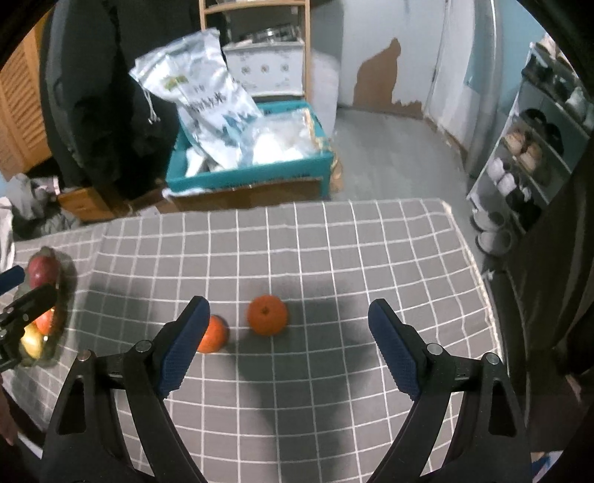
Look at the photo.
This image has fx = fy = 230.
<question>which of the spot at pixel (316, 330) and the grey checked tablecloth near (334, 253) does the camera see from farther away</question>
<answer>The grey checked tablecloth near (334, 253).</answer>
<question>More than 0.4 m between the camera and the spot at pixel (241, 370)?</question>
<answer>No.</answer>
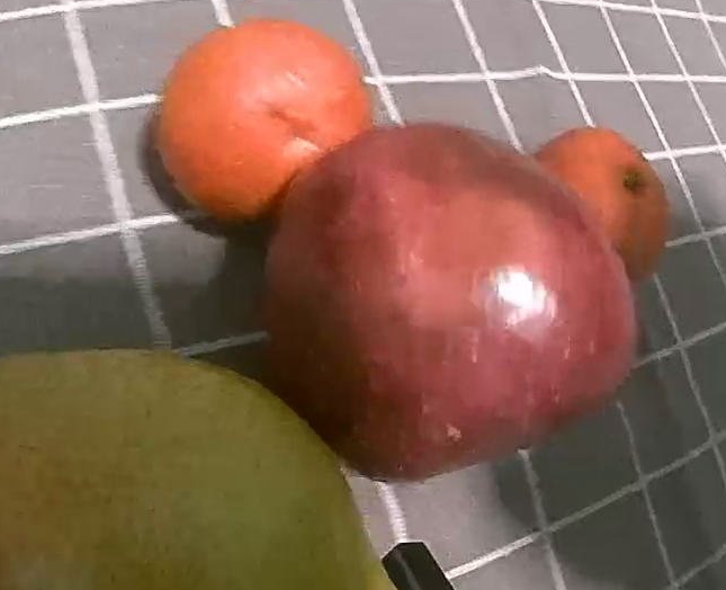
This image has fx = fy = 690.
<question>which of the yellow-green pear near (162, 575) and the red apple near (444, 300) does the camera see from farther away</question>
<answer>The red apple.</answer>
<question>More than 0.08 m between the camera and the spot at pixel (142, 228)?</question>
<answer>Yes.</answer>
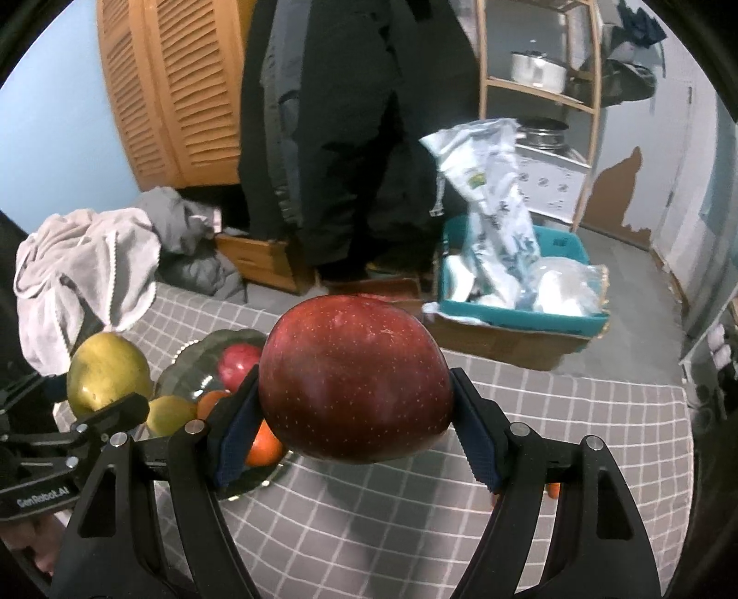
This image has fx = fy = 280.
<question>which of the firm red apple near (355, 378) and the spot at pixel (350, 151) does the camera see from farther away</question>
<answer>The spot at pixel (350, 151).</answer>
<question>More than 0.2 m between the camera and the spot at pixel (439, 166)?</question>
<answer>Yes.</answer>
